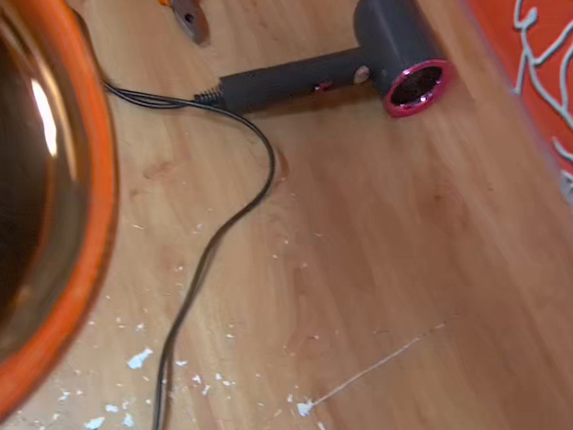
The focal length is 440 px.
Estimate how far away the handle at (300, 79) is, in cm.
44.6
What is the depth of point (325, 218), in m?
0.432
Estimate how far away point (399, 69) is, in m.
0.433
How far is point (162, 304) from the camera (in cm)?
37.4
